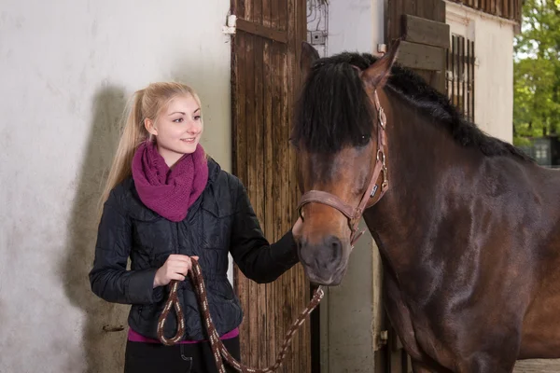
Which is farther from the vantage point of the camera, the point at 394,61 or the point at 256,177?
the point at 256,177

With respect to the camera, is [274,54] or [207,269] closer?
[207,269]

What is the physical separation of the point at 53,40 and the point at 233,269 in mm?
1724

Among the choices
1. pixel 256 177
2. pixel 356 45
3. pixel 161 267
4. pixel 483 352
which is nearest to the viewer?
pixel 161 267

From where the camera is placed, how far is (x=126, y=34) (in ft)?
10.5

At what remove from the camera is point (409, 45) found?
17.8 feet

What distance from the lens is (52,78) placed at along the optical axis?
2805 mm

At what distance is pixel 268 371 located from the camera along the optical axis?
2451 mm

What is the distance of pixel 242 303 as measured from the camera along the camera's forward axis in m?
4.11

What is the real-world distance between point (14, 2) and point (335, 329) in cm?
377

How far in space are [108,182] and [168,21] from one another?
4.08 feet

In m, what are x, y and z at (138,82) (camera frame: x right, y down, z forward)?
(-0.64, -0.47, 3.28)

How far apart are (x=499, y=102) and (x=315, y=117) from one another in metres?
6.18

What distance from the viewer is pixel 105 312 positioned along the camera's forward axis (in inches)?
122

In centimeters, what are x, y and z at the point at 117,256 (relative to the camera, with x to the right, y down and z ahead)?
(-53, 23, 238)

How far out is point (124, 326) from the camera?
3164 millimetres

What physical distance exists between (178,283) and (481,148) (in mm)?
1319

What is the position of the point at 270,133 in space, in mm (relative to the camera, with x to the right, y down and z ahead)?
(-59, -318, 4402)

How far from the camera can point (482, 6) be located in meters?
7.46

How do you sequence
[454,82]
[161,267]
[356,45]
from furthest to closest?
[454,82] → [356,45] → [161,267]

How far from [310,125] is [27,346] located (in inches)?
53.3

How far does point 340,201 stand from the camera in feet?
7.41
